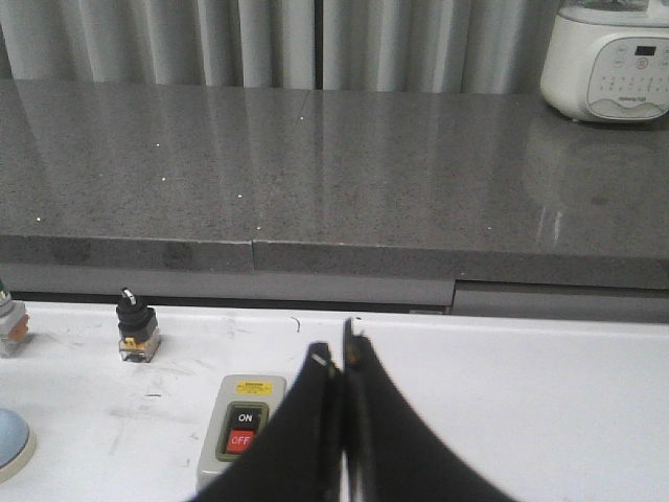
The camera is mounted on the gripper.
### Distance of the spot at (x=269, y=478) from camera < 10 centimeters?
yes

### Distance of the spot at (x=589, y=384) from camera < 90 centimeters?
yes

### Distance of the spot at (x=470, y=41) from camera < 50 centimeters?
no

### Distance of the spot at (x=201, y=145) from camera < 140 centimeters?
yes

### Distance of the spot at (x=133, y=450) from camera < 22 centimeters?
no

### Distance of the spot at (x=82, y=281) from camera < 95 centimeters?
yes

